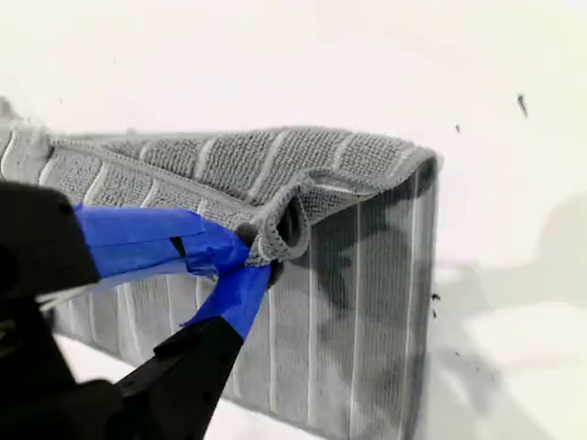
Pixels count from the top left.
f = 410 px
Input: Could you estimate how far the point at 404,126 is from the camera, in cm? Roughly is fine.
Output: The point at 404,126 sits about 16 cm away.
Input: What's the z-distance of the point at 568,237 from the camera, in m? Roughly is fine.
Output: Approximately 0.15 m.
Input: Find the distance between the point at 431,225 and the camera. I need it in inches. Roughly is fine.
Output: I'd estimate 7 in.
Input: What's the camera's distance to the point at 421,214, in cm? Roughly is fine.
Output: Depth: 17 cm.
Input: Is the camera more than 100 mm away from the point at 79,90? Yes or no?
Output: yes
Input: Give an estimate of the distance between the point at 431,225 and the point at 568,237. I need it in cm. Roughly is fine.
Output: Straight line: 5 cm.
